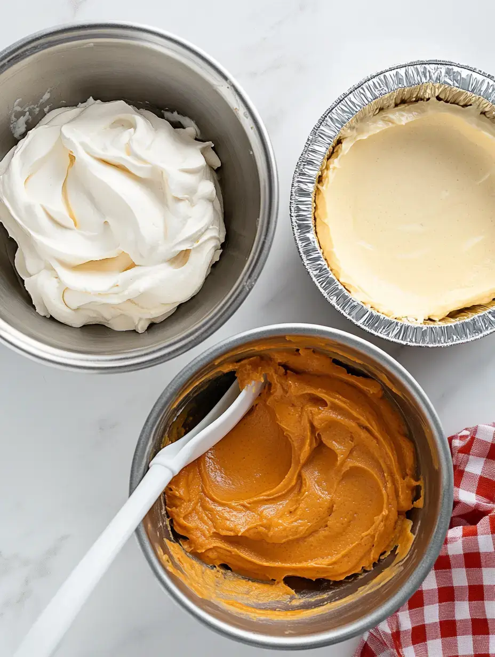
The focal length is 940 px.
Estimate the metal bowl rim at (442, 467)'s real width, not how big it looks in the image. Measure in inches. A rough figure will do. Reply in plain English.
Measured across, the metal bowl rim at (442, 467) comes to 9 in.
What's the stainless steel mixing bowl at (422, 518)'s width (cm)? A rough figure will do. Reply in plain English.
The physical width of the stainless steel mixing bowl at (422, 518) comes out to 23 cm.
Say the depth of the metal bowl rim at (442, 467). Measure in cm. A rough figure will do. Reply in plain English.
The camera sees the metal bowl rim at (442, 467) at a depth of 66 cm.
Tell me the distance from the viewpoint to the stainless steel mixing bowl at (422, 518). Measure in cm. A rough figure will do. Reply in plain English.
Seen from the camera, the stainless steel mixing bowl at (422, 518) lies at a depth of 69 cm.
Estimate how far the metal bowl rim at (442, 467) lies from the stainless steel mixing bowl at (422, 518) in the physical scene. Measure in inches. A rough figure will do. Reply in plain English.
The actual distance between the stainless steel mixing bowl at (422, 518) and the metal bowl rim at (442, 467) is close to 2 in.
